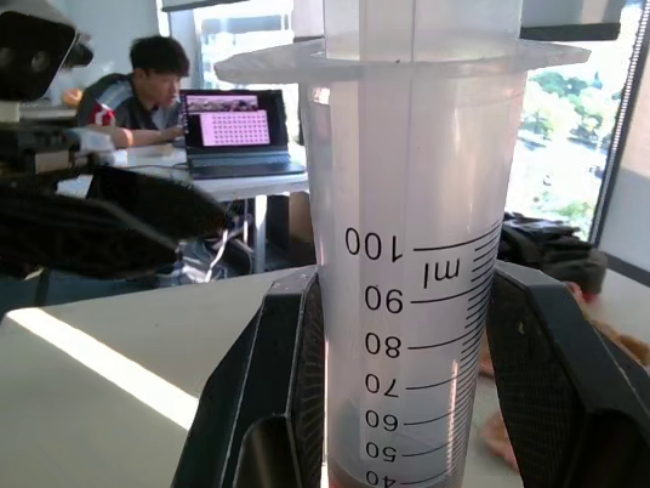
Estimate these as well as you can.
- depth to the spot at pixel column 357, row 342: 84 mm
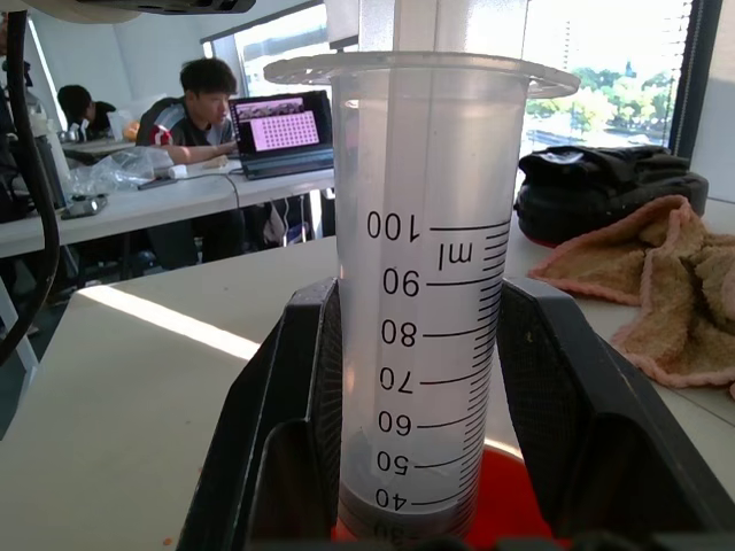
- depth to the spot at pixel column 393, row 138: 74 mm
